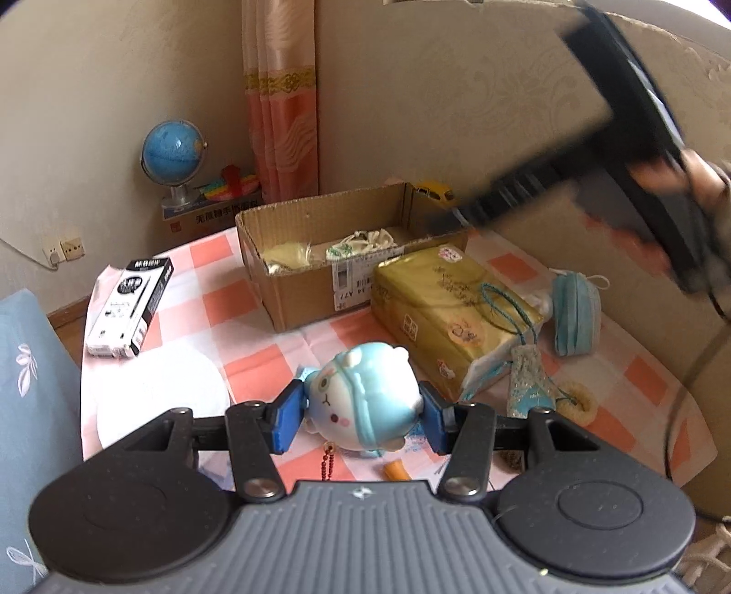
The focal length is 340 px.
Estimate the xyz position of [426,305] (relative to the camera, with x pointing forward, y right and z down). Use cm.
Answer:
(26.8, 5.2, -0.1)

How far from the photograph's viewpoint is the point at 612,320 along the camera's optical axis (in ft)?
1.129

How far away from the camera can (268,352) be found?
306mm

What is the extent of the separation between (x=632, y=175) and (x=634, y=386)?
0.267 metres

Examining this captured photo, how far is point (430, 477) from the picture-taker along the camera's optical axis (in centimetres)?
22.0

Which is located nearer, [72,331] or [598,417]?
[598,417]

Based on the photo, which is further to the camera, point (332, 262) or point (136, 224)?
point (136, 224)

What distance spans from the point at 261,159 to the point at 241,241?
26.43 inches

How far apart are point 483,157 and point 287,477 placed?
484mm

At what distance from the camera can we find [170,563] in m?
0.034

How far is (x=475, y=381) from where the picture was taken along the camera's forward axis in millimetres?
247

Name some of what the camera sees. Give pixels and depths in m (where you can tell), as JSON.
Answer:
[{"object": "globe", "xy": [174, 156], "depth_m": 0.828}, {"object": "white lidded tub", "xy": [160, 393], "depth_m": 0.189}, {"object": "small blue sachet", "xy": [526, 384], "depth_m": 0.229}, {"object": "yellow tissue pack", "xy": [439, 311], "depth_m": 0.261}, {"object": "cream drawstring pouch", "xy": [361, 245]}, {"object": "checked tablecloth", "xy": [251, 299], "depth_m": 0.359}]

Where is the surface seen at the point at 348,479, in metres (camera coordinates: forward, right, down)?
(0.221, -0.009, 0.123)

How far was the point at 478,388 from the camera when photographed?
0.847ft

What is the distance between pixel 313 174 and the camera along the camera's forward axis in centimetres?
91.8

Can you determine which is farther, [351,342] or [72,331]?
[72,331]

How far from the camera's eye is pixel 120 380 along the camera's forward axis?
19.1 centimetres
